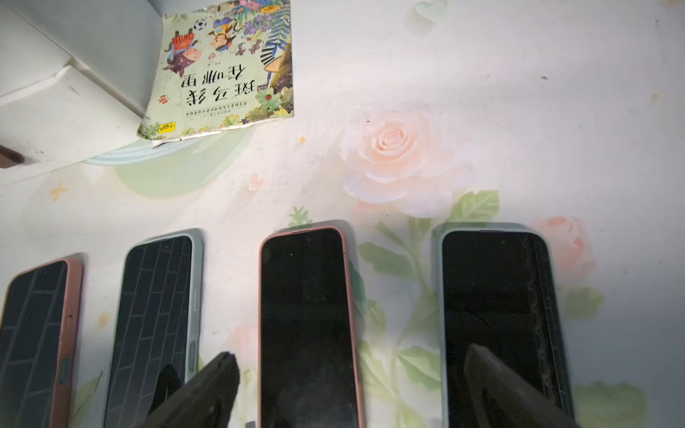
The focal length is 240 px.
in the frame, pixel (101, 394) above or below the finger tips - Below.
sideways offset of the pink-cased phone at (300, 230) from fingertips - Left 4.0 centimetres.
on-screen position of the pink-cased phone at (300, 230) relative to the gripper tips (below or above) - Above.
